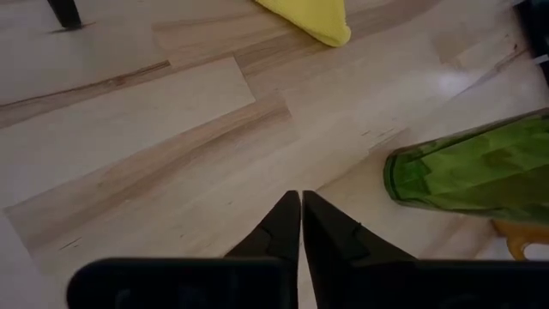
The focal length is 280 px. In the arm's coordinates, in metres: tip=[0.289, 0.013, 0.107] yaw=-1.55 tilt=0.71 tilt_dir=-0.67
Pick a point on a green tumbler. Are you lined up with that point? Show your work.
Green tumbler: pixel (475, 172)
Going straight down, the gripper lands at: (216, 207)
Error right in the picture ≈ 0.166 m
Error up in the picture ≈ 0.025 m
Picture right, in the arm's axes = (cos(yaw), sin(yaw)) = (cos(-1.55), sin(-1.55)) = (0.021, -1.000)
Picture up, in the arm's axes = (-sin(yaw), cos(yaw)) = (1.000, 0.021)
Move = error right × picture right + error up × picture up = 0.166 × (0.021, -1.000) + 0.025 × (1.000, 0.021) = (0.028, -0.165) m
New position = tip + move = (0.289, 0.013) + (0.028, -0.165) = (0.317, -0.152) m
Length of the move = √(0.028² + (-0.165)²) = 0.167 m
Lined up (within 0.02 m)? 0.167 ≥ 0.02, so no
